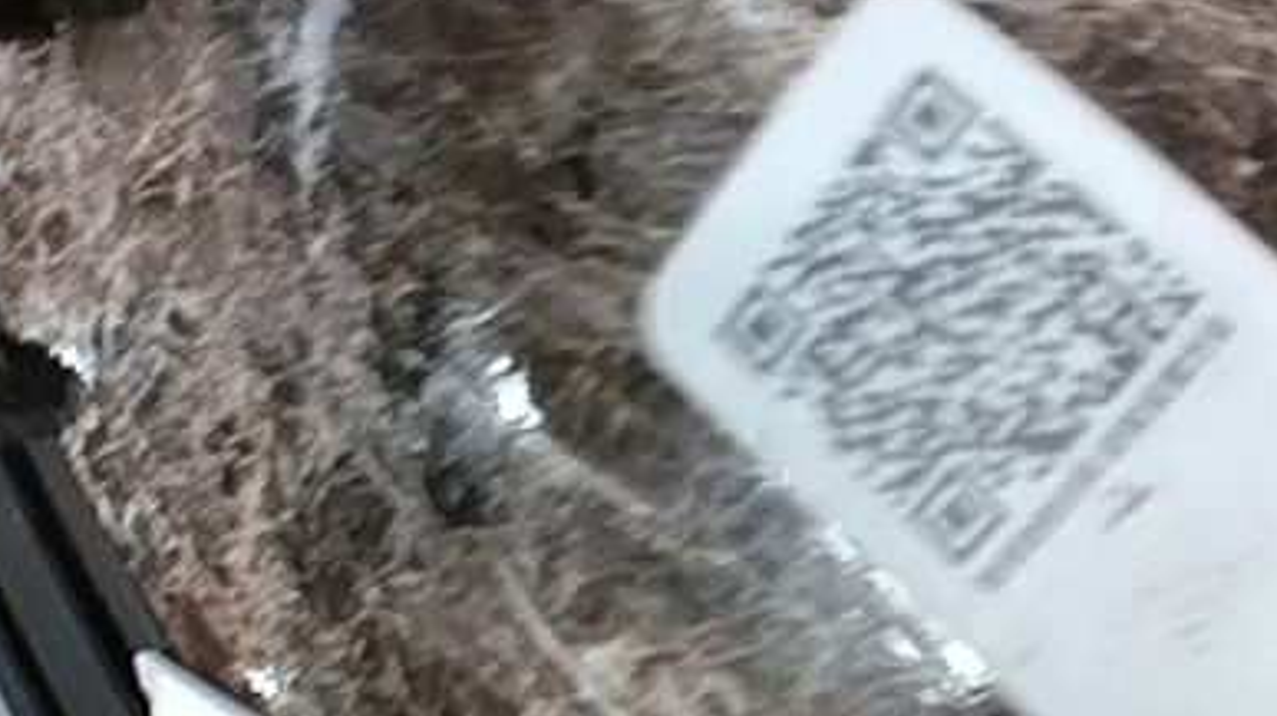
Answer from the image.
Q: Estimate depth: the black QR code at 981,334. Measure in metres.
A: I'd say 0.076 m.
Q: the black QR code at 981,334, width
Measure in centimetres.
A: Best guess: 2.8 cm.
